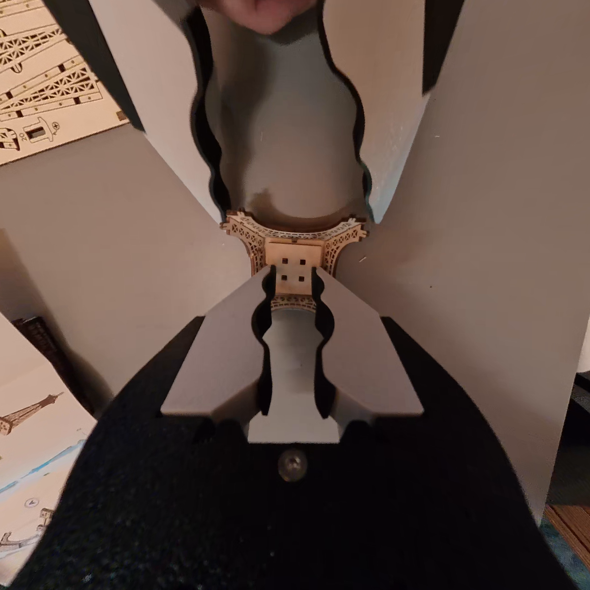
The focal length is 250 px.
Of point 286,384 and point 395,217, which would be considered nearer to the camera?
point 395,217

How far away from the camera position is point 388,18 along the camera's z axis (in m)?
0.06

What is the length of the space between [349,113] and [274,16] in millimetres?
55

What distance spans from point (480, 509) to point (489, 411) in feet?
0.70

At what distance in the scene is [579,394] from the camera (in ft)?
3.37

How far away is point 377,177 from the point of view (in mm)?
104

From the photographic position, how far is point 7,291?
0.17m

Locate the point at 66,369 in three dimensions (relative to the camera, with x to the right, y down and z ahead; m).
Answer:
(-0.174, 0.057, 0.188)

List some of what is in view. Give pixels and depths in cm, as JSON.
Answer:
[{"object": "instruction booklet", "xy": [32, 447], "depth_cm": 17.2}, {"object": "grey table", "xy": [96, 239], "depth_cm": 16.0}, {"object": "laser-cut wooden parts sheet", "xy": [48, 80], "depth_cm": 12.9}]

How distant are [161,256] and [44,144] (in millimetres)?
83

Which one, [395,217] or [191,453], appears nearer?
[191,453]

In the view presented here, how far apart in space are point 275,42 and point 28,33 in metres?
0.12

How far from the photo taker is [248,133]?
0.14m

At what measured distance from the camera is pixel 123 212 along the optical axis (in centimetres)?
15.4

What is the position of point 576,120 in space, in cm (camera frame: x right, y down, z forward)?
(15.3, -9.5, 13.5)

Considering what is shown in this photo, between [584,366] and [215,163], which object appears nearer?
[215,163]

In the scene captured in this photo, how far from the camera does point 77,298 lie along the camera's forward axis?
0.17 m

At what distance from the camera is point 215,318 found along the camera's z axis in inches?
3.72
